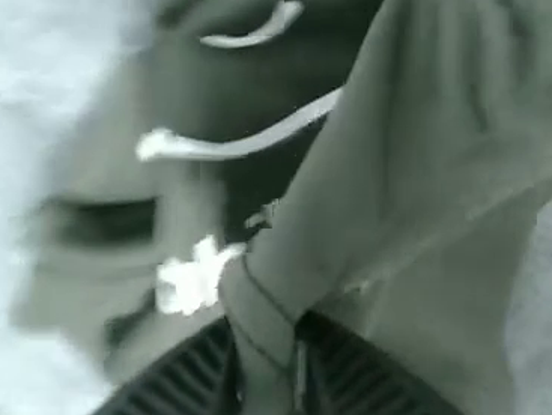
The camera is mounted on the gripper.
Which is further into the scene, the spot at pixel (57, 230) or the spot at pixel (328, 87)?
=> The spot at pixel (57, 230).
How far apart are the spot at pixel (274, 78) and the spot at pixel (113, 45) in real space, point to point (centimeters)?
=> 5.2 cm.
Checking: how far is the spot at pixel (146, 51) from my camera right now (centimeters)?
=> 17.6 cm.
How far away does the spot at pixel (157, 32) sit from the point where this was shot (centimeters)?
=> 17.4 cm.
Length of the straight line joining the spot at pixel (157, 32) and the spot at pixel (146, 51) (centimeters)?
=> 0.6 cm.
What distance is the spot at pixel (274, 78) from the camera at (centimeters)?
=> 14.9 cm.
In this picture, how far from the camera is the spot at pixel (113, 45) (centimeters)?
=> 17.7 cm.
